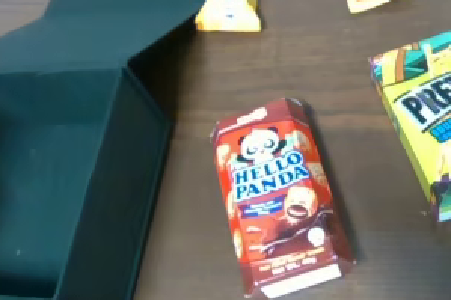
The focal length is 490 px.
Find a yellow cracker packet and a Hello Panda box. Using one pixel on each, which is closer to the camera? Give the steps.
Yellow cracker packet: pixel (227, 14), depth ≈ 46.9 cm
Hello Panda box: pixel (293, 254), depth ≈ 32.6 cm
Depths: 32.6 < 46.9
Closer to the camera: Hello Panda box
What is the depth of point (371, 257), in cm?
35.9
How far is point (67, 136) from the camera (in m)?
0.46
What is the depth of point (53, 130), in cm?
46.2
